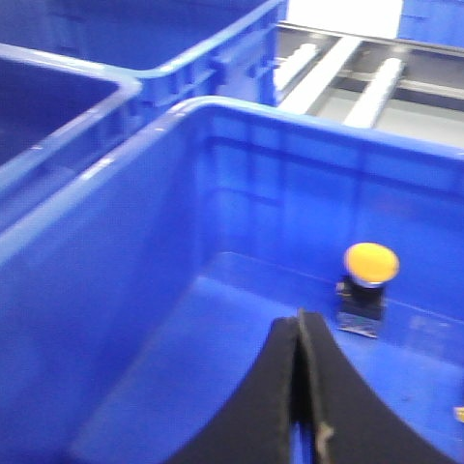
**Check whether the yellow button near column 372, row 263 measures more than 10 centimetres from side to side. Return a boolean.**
False

